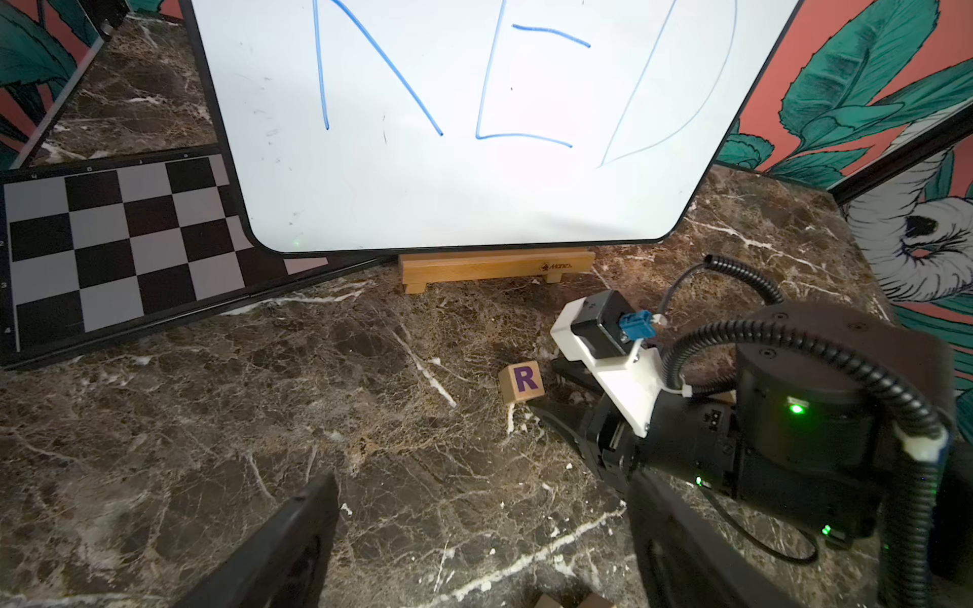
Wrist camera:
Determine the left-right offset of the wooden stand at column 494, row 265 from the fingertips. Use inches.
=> 0.6 inches to the right
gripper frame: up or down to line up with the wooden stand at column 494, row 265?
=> down
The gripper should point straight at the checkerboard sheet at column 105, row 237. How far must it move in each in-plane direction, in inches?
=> 10.9 inches to the left and 0.4 inches up
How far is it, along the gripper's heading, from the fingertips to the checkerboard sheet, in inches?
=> 7.1 inches
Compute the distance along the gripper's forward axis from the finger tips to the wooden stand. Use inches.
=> 8.7 inches
